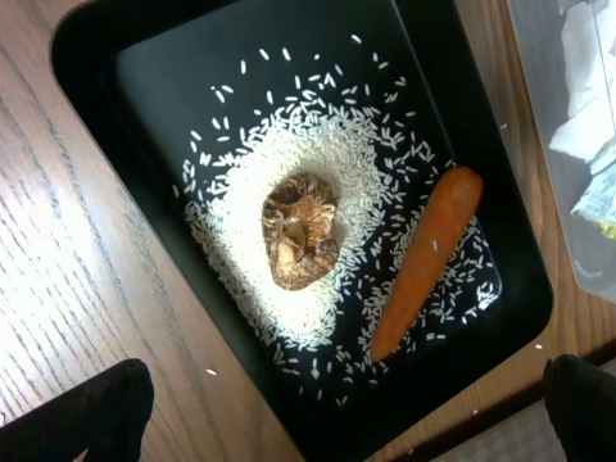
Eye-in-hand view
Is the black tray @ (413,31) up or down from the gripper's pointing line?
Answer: The gripper should go up.
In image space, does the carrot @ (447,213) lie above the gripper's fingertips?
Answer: Yes.
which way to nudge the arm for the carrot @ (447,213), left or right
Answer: right
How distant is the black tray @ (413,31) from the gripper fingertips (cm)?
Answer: I estimate 21.9 cm.
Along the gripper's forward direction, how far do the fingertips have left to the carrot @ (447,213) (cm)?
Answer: That'd be 16.1 cm.
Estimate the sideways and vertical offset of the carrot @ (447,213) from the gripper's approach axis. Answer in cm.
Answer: You'd move 5.9 cm right and 2.9 cm down.
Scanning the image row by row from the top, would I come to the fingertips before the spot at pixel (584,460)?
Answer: Yes.
